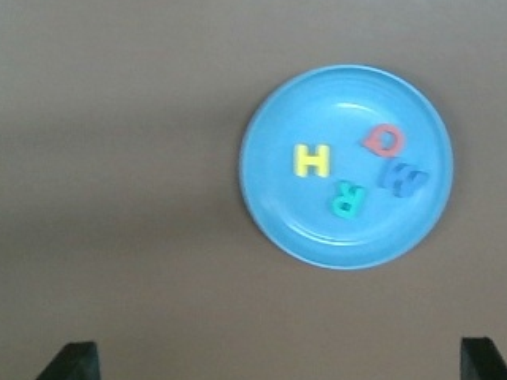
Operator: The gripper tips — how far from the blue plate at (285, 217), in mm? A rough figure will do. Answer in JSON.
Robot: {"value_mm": 435}
